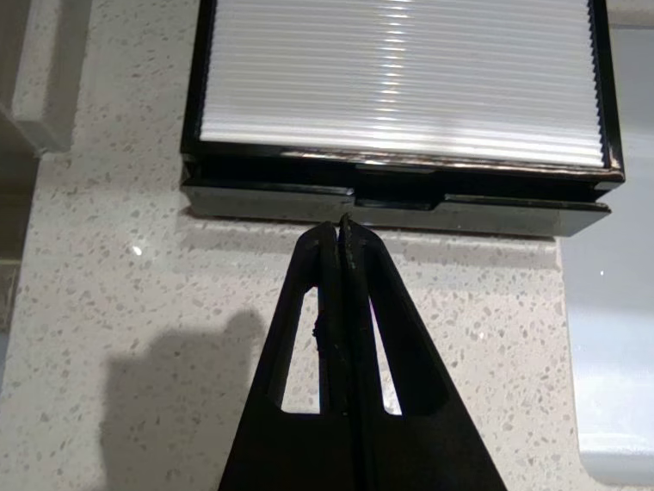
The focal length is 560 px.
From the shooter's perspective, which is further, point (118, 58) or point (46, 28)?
point (118, 58)

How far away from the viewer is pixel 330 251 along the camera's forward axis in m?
0.117

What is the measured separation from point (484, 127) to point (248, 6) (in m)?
0.136

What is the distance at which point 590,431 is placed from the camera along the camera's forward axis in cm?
43.1

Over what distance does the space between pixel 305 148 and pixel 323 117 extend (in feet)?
0.065

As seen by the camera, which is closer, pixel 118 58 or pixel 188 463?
pixel 188 463

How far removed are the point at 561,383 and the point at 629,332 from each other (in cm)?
19.2

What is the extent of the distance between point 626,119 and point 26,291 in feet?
1.571

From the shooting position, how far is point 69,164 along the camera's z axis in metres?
0.328

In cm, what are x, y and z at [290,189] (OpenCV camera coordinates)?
(-1.9, -2.7, 27.5)

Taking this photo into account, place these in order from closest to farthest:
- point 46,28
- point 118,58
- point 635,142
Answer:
point 46,28 < point 118,58 < point 635,142

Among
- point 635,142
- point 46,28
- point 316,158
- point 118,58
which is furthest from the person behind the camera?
point 635,142

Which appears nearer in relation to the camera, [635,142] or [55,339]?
[55,339]

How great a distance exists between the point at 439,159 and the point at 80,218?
0.204 meters

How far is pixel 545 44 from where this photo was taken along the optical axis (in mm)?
297

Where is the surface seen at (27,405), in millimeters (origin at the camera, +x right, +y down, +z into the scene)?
(-160, 85, 284)

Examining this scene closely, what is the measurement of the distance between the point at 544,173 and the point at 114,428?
252 millimetres

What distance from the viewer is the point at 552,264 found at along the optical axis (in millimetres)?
331

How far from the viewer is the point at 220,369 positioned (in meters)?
0.298

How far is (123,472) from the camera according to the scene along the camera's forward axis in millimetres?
278

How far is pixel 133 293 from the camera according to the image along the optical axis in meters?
0.308

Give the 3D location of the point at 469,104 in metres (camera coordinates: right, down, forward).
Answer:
(0.069, -0.069, 0.282)

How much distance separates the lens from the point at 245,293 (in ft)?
1.025
